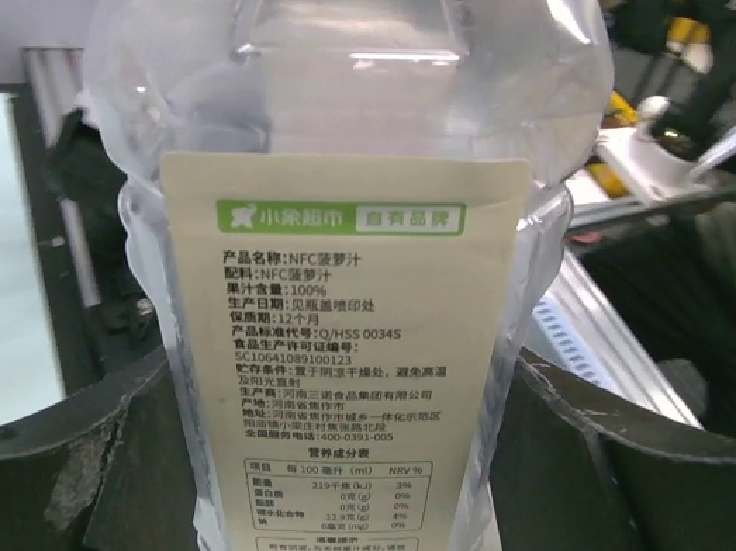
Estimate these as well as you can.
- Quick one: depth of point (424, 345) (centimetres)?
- 9.2 cm
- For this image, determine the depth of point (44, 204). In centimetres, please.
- 54.1 cm
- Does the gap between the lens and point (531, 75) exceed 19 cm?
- no
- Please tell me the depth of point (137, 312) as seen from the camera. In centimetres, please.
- 49.3 cm
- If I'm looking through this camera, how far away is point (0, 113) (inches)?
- 23.2 in
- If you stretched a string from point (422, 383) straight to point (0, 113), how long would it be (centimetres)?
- 67.6 cm
